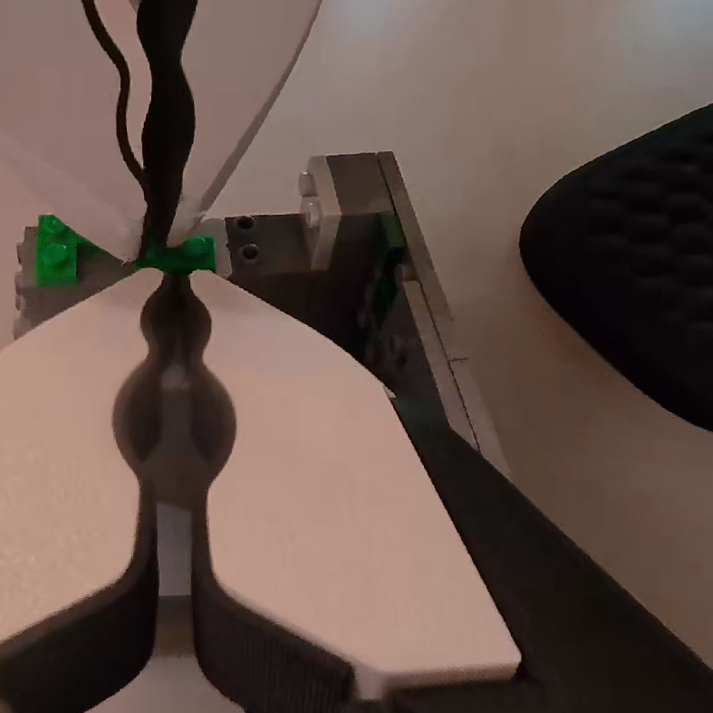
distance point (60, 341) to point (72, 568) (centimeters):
4.0
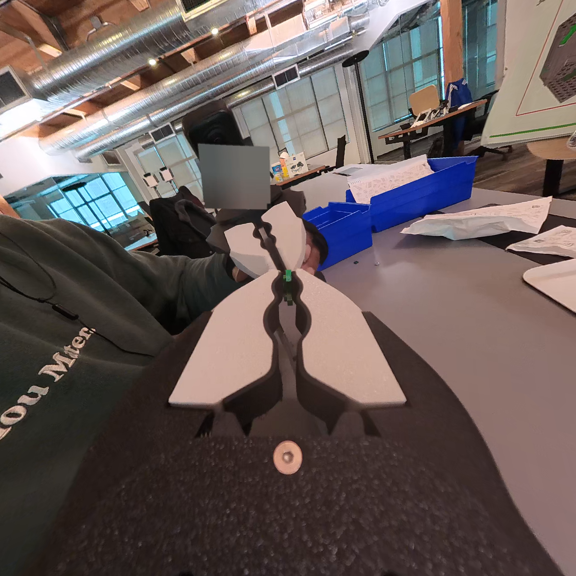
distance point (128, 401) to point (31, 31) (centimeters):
486.1
